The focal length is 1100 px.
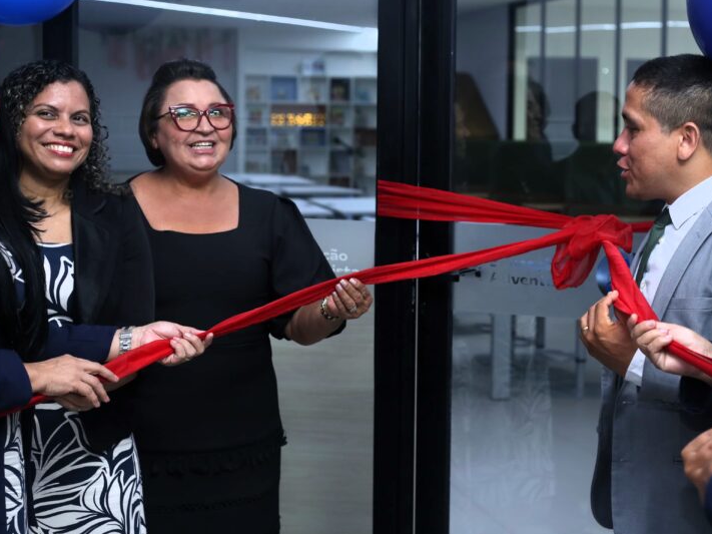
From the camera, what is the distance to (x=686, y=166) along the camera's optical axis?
234cm

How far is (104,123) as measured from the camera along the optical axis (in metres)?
3.43

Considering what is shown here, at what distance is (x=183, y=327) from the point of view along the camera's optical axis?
2668 millimetres

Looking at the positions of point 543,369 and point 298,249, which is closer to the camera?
point 298,249

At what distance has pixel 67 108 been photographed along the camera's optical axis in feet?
8.84

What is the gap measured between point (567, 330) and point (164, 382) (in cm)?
130

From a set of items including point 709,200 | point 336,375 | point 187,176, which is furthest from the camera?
point 336,375

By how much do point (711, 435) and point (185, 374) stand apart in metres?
1.58

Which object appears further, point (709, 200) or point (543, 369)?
point (543, 369)

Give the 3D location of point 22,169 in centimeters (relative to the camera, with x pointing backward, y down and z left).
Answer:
(-269, -24, 81)

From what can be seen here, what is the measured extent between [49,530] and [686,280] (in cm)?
155

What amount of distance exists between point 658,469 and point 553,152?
53.9 inches

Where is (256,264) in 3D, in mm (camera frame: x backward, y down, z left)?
(-2927, -5, 264)

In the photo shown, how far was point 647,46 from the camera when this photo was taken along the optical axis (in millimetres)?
3494

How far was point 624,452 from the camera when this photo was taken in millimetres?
2401

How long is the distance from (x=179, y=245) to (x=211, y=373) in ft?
1.17

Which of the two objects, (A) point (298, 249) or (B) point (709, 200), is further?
(A) point (298, 249)

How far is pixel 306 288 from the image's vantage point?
2.85m

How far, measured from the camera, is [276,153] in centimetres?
348

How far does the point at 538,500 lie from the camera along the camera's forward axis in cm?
364

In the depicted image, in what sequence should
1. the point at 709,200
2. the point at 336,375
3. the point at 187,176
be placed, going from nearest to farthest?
the point at 709,200, the point at 187,176, the point at 336,375

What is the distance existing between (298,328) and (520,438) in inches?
40.6

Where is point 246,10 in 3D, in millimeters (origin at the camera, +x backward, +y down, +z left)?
(-3428, -799, 340)
